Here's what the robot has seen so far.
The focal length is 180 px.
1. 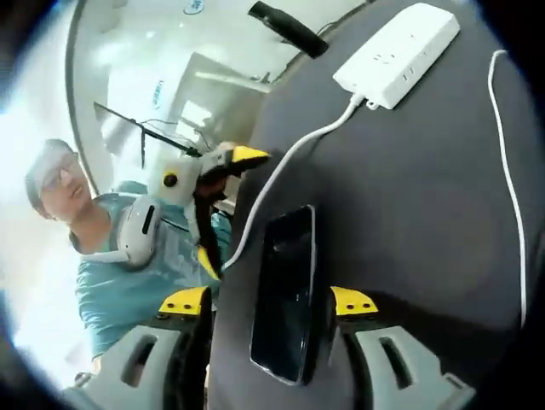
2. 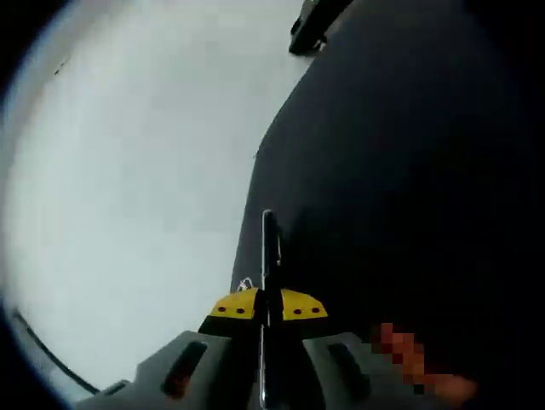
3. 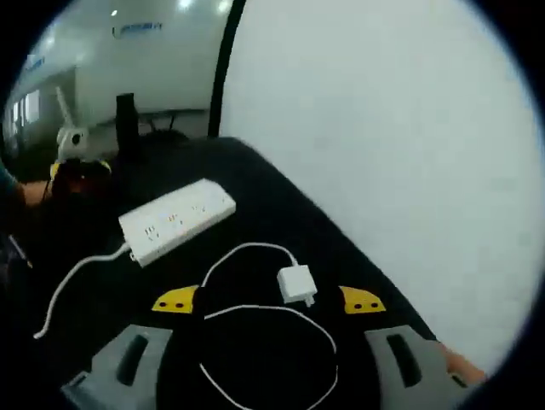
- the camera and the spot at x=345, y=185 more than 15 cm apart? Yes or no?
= yes
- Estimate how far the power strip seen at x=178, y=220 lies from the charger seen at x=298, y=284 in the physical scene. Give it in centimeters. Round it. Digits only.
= 20
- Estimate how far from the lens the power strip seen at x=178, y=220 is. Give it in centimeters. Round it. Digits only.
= 25
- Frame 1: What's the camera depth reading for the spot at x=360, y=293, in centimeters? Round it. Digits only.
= 9
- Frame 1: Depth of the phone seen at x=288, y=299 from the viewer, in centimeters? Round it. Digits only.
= 14
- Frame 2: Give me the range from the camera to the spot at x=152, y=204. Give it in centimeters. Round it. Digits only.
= 44
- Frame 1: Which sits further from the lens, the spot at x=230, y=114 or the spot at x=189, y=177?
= spot at x=230, y=114
